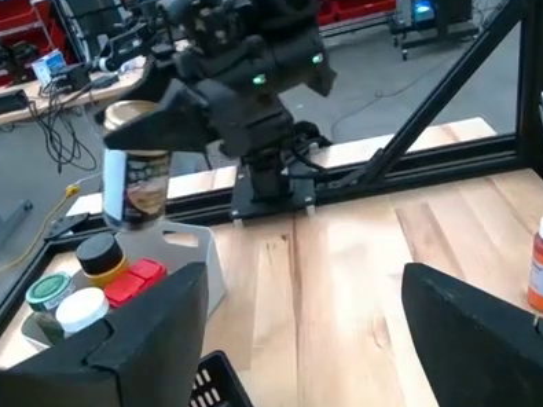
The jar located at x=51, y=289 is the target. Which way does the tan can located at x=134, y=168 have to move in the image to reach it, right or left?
Left
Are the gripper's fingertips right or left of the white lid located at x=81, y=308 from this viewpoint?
Right
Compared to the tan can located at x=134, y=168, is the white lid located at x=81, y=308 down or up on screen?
Down
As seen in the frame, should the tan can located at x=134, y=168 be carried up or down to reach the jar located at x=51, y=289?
Down
